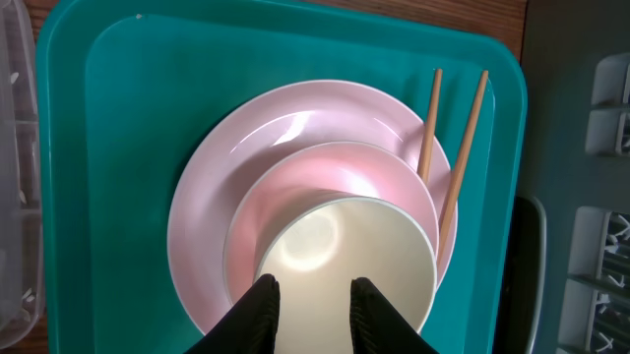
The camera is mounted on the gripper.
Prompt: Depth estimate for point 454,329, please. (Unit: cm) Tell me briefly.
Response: The distance from the camera to point 454,329 is 26.4 cm.

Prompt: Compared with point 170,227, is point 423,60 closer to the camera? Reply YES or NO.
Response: NO.

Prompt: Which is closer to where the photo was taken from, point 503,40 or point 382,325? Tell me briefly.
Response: Measured from the camera, the closer of point 503,40 and point 382,325 is point 382,325.

